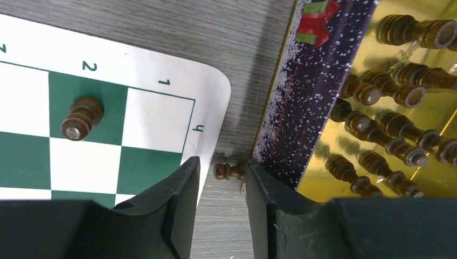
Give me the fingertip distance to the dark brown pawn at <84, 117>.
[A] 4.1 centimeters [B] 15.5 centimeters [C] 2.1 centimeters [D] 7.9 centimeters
[D]
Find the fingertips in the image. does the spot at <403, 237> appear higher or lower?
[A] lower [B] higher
[A]
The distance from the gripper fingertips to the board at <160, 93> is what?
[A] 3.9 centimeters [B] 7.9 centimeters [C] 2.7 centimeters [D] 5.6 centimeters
[D]
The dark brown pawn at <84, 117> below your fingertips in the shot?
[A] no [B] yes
[A]
